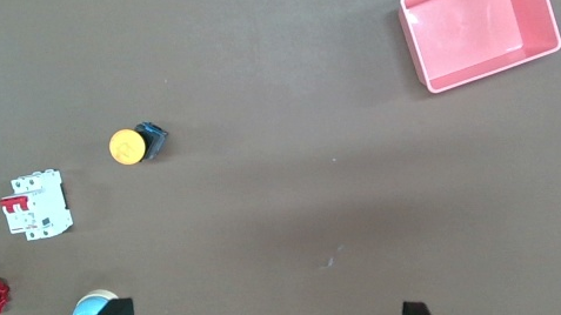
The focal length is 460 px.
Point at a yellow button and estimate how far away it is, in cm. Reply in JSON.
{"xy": [126, 145], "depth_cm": 49.5}
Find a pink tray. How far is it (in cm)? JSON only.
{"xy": [481, 21], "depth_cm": 53.4}
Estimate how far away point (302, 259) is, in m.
0.586
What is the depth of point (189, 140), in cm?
56.9
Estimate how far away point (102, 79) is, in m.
0.562
